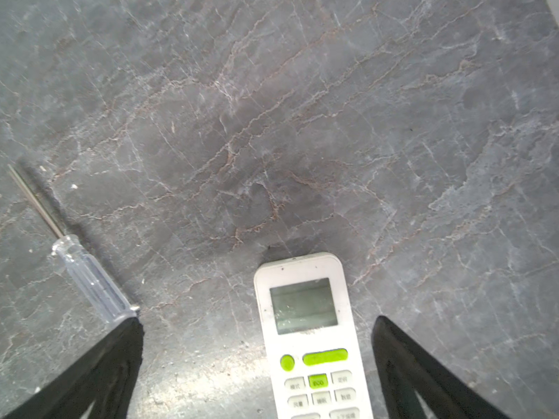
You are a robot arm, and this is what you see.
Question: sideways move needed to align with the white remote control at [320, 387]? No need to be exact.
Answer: Right 4 centimeters

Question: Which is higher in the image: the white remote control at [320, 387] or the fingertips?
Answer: The fingertips

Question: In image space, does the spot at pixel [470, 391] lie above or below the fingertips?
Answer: Below

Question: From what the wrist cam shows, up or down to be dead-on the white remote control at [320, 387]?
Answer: Down

